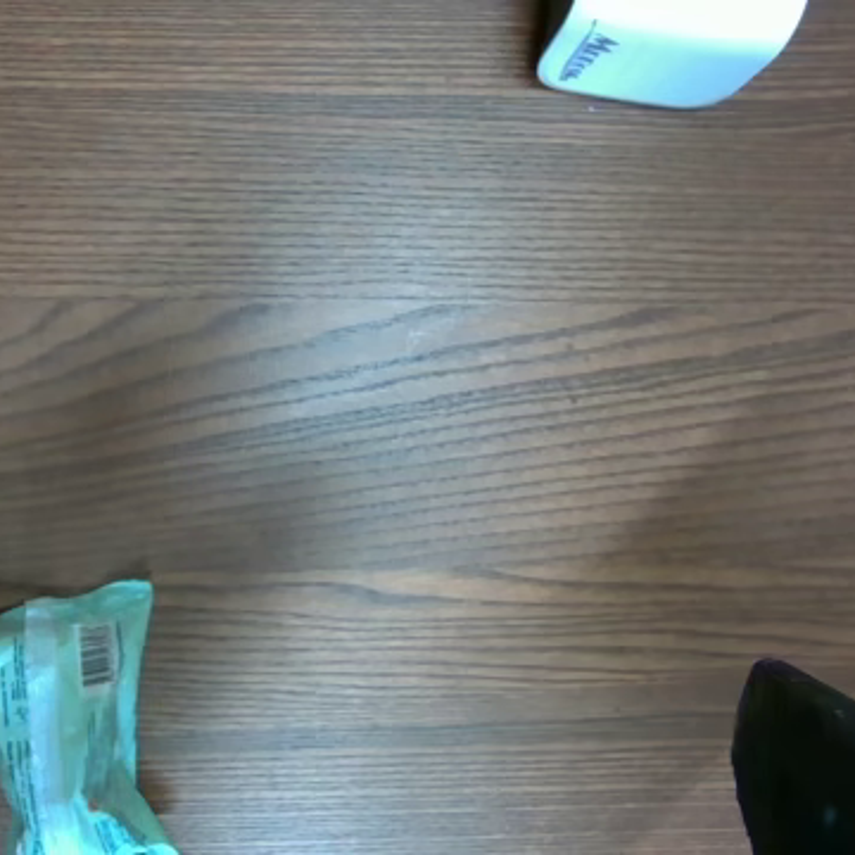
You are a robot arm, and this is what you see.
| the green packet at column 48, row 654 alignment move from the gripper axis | Left: 108 mm and down: 144 mm. |
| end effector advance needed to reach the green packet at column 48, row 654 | 166 mm. |
